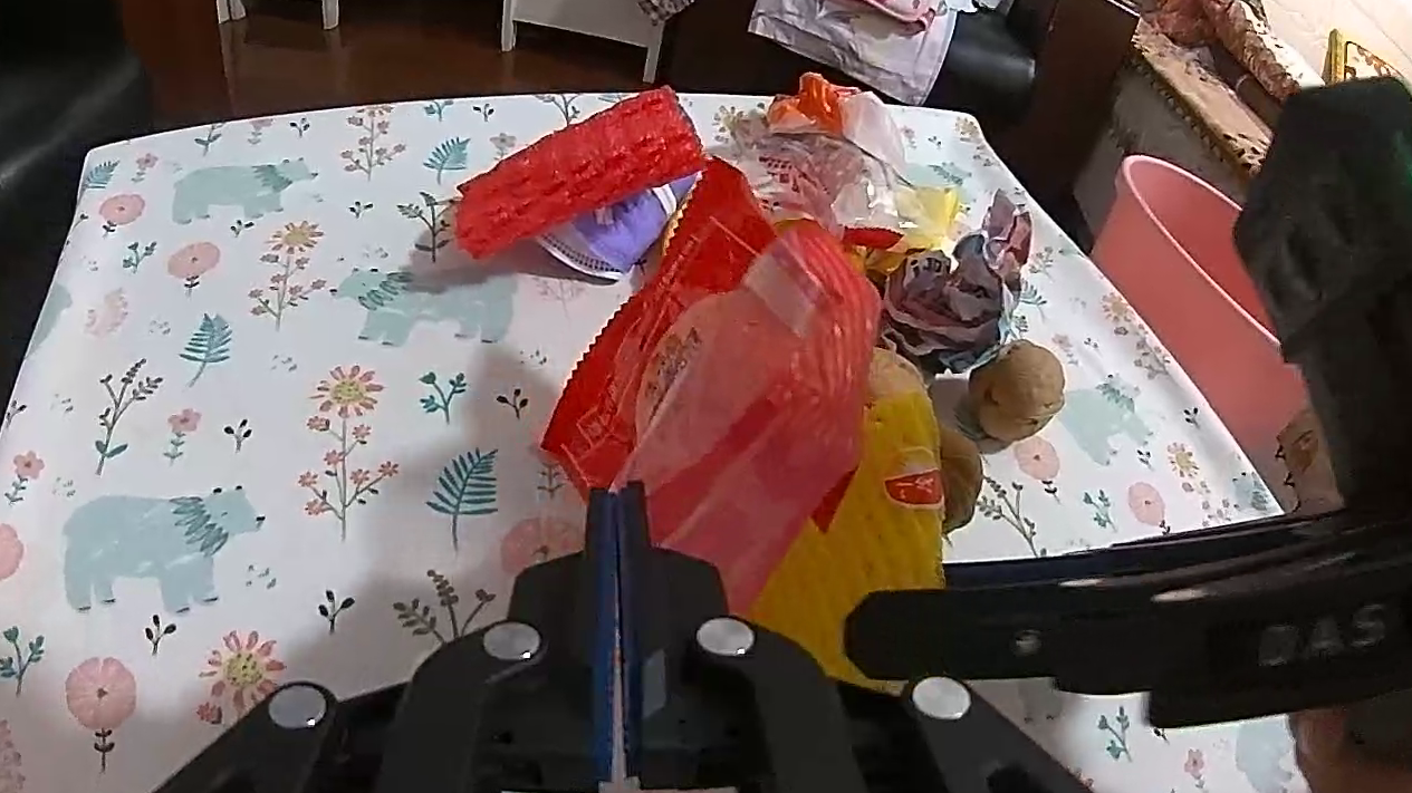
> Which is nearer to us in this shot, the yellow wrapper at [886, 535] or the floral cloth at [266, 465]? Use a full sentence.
For the yellow wrapper at [886, 535] versus the floral cloth at [266, 465], closer to the camera is the yellow wrapper.
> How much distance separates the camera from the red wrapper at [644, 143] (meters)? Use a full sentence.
In this image, the depth of the red wrapper at [644, 143] is roughly 0.233 m.
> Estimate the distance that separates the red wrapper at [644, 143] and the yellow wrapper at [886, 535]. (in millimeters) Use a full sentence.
The direct distance between the red wrapper at [644, 143] and the yellow wrapper at [886, 535] works out to 152 mm.
